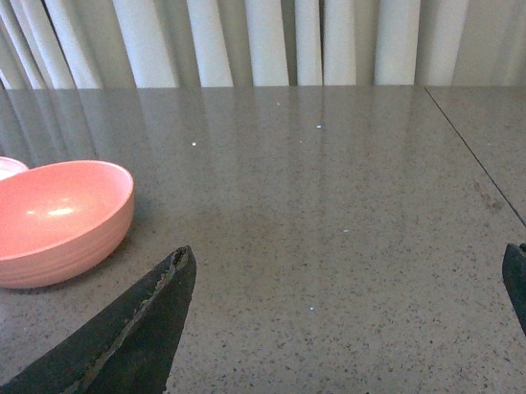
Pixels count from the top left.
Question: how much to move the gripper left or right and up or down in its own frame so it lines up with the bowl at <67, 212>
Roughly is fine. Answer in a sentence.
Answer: It's 237 millimeters to the left and 147 millimeters down in the gripper's frame.

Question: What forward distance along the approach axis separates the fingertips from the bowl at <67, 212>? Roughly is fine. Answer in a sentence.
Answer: Ignoring sideways offset, the bowl at <67, 212> is ahead of the fingertips along the gripper's axis by 215 millimeters.

